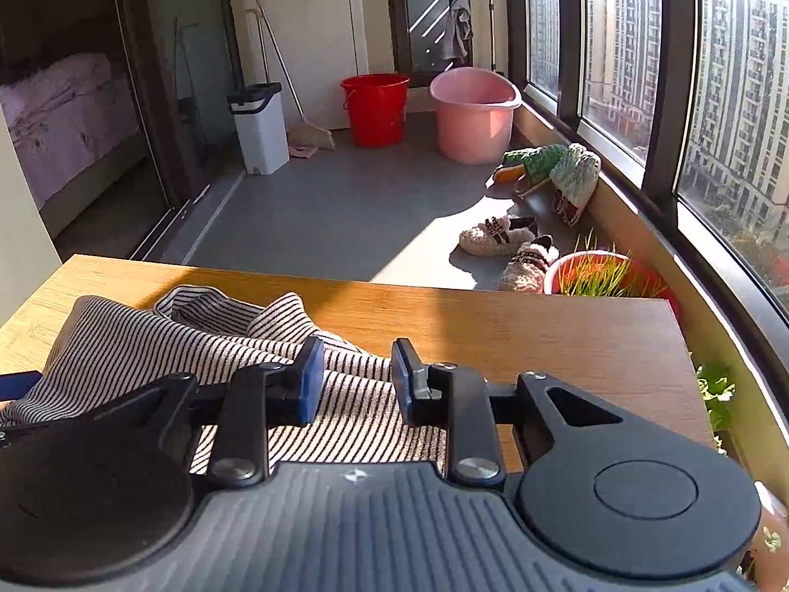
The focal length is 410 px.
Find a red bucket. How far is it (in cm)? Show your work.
Pixel: (376, 108)
Edges: (347, 114), (405, 106)
Apparent size = sqrt((405 - 347)^2 + (114 - 106)^2) = 59 px
True size: about 28.3 cm
Depth = focal length * true size / apparent size = 410 * 28.3 / 59 = 196.7 cm
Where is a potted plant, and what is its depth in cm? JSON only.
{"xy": [599, 274], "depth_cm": 85.6}
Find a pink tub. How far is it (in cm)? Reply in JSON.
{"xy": [471, 113], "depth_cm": 158.6}
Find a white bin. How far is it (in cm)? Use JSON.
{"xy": [259, 124], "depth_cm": 168.0}
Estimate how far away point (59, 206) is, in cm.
143.8
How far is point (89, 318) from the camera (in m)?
0.23
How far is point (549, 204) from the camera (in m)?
1.35
